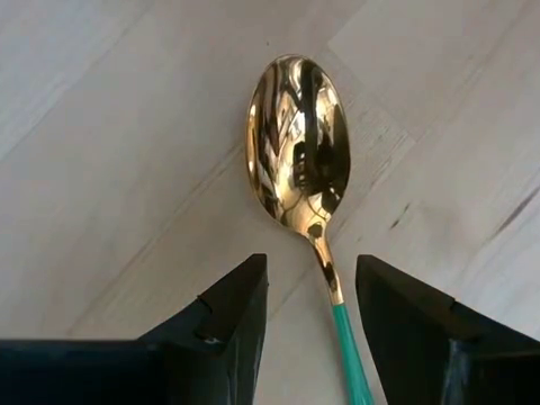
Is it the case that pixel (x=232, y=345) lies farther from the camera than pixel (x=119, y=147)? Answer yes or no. No
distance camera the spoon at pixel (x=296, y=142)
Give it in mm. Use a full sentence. The image puts the spoon at pixel (x=296, y=142) at a depth of 107 millimeters.
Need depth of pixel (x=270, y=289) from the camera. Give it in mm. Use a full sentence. The range from the camera to pixel (x=270, y=289) is 122 millimeters.
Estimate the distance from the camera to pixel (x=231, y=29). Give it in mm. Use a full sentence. Pixel (x=231, y=29) lies at roughly 115 millimeters from the camera.
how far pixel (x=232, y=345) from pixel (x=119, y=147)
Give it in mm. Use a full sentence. The direct distance between pixel (x=232, y=345) and pixel (x=119, y=147) works out to 73 millimeters.
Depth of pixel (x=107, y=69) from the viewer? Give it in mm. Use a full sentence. Judging by eye, pixel (x=107, y=69) is 107 millimeters from the camera.
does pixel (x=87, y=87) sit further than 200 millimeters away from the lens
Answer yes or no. No
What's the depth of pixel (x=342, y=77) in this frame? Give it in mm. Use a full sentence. Relative to the camera, pixel (x=342, y=77) sits at a depth of 124 millimeters.
